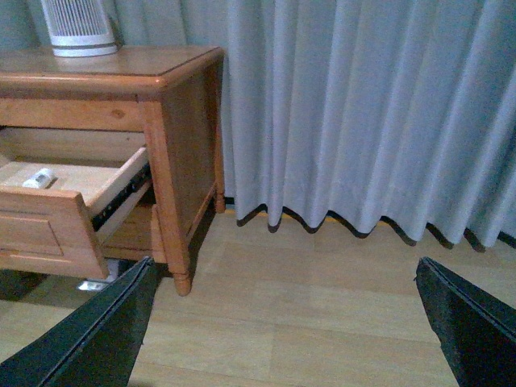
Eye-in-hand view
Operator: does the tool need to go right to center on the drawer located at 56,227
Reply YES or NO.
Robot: NO.
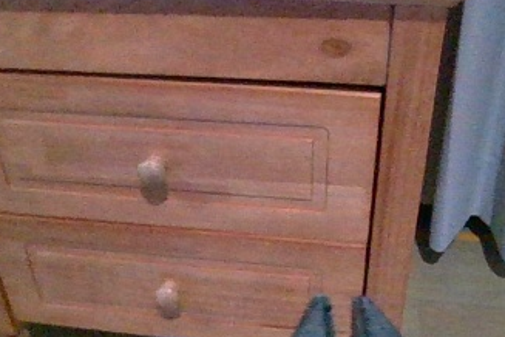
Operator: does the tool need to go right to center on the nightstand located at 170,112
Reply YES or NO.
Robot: NO.
